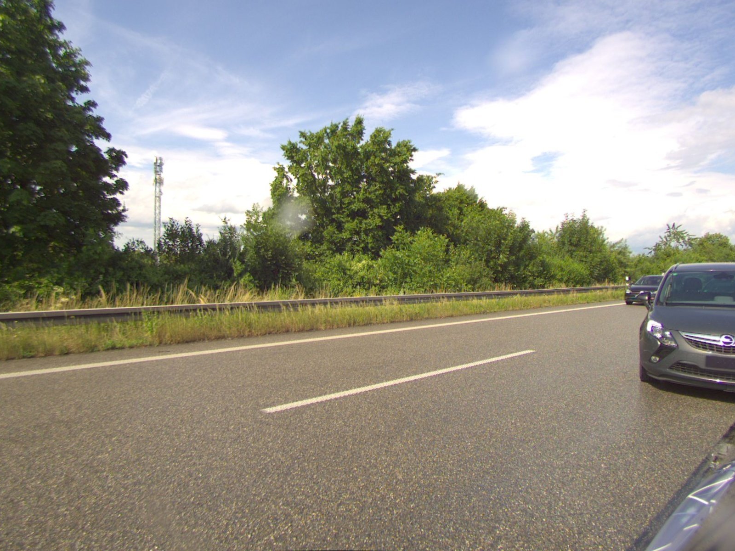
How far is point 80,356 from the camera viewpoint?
7659 mm

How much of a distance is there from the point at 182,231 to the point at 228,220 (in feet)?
5.81

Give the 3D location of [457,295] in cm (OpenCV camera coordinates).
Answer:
(337, 74, 1752)

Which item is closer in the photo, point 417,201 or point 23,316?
point 23,316

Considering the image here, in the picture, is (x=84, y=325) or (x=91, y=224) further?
(x=91, y=224)

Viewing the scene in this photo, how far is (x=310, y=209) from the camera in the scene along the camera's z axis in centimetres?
2588

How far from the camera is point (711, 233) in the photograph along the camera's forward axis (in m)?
78.9

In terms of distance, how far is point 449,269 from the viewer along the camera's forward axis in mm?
20415

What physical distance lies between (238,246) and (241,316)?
6.74m

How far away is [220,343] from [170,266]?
5823 mm

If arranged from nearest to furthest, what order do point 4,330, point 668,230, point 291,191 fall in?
point 4,330, point 291,191, point 668,230

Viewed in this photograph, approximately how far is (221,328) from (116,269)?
3.67m

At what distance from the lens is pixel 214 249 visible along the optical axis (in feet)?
49.8

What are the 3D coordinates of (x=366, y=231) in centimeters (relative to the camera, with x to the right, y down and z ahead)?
(-9, -229, 2442)

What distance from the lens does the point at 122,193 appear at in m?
11.8

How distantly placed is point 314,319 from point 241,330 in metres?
2.23

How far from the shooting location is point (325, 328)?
12025 millimetres

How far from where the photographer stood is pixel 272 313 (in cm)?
1138

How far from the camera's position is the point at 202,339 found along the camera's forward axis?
9704mm

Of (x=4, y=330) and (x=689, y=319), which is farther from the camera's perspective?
(x=4, y=330)

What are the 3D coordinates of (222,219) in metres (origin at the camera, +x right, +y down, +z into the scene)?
(-5.32, -1.97, 16.34)

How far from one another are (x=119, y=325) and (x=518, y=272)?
22.2 metres

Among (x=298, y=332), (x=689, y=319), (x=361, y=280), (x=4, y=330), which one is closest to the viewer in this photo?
(x=689, y=319)
